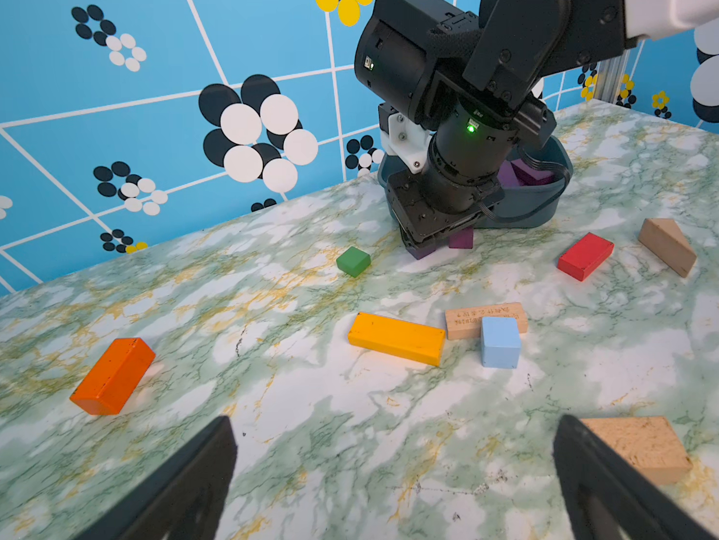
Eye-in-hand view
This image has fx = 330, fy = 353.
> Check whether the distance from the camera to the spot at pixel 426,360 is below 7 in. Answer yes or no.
no
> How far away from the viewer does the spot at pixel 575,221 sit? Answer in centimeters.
40.1
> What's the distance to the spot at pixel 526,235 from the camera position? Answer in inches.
15.7
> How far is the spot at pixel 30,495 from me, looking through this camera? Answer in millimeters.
298
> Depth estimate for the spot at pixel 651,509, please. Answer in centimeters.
6.2
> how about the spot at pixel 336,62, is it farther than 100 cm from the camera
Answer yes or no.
no
